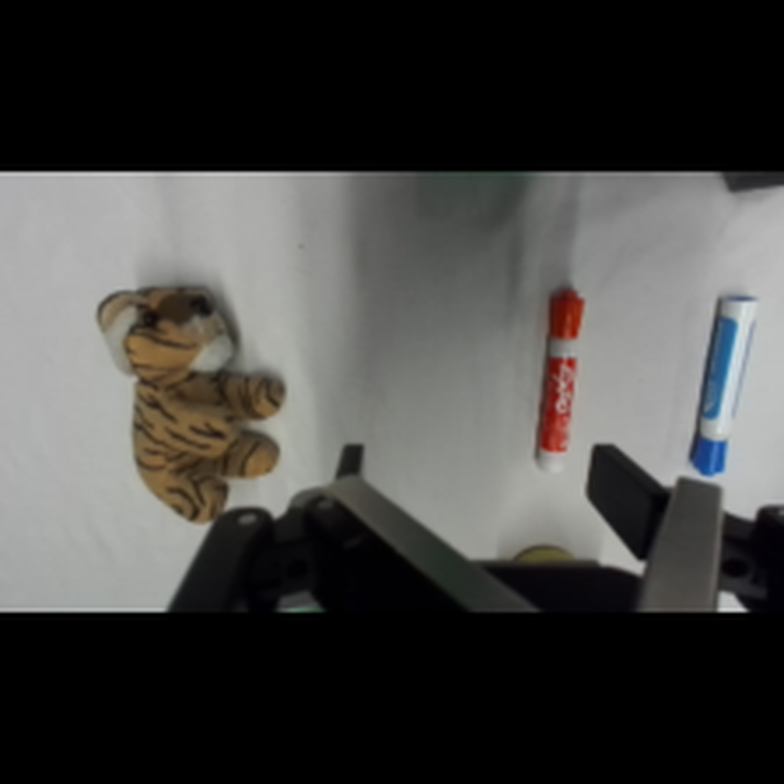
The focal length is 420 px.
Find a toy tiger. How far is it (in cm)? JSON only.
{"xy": [190, 435], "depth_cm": 24.2}
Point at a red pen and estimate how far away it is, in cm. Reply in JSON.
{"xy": [568, 309], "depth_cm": 27.2}
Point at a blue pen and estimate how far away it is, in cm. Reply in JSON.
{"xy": [736, 320], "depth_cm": 27.7}
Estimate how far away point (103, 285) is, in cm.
27.3
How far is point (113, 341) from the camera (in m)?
0.233
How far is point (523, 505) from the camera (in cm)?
33.1
